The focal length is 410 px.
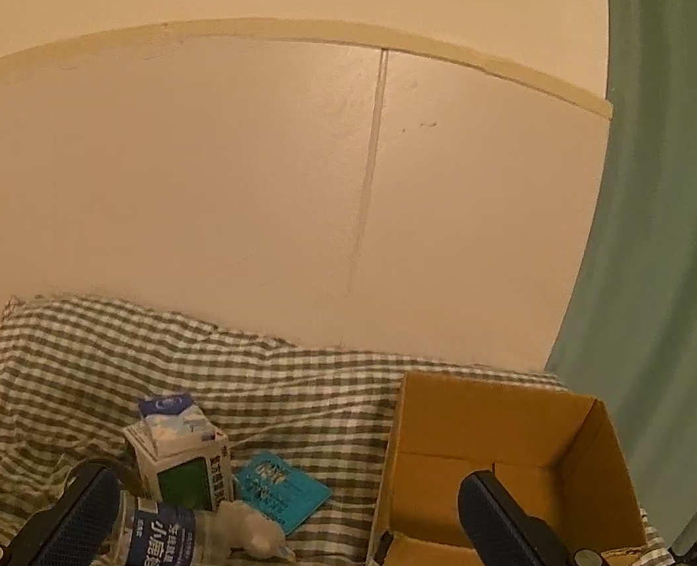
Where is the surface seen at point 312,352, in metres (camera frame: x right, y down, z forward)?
(-0.044, 0.085, 0.494)

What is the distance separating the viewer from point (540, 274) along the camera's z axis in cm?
51.6

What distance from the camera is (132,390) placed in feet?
1.346

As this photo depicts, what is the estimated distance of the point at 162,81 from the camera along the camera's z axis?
1.365ft

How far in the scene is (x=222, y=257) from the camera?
49.7cm

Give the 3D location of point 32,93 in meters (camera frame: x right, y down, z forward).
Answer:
(-0.411, -0.289, 0.395)

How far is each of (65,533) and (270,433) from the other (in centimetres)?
36.2

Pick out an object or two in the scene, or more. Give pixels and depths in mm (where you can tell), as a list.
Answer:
- teal packet (285, 490): 340 mm
- open empty cardboard box (497, 470)
- plastic bottle (172, 540): 220 mm

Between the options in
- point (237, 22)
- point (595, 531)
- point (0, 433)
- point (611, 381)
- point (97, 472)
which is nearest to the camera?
point (97, 472)

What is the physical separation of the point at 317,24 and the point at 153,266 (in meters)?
0.369

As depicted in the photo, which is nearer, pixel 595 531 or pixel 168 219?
pixel 595 531

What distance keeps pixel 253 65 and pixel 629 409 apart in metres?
0.900

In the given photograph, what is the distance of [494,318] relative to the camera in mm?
536

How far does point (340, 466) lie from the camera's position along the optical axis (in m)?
0.376

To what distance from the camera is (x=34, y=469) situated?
0.962 ft

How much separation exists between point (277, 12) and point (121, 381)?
47.1cm

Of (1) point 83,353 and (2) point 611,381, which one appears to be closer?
(1) point 83,353

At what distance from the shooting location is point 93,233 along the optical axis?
1.558ft
